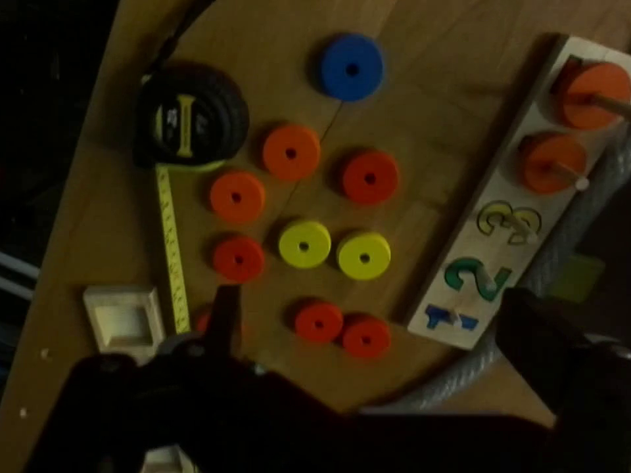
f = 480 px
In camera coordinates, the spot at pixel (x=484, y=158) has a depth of 31.6 cm.
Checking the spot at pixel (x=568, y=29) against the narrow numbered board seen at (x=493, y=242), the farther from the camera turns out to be the narrow numbered board seen at (x=493, y=242).
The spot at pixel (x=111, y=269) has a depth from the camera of 36.0 cm.
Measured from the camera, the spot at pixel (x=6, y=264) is 136.8 cm away.
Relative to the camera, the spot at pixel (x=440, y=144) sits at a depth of 31.2 cm.
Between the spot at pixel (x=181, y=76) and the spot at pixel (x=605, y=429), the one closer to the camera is the spot at pixel (x=605, y=429).
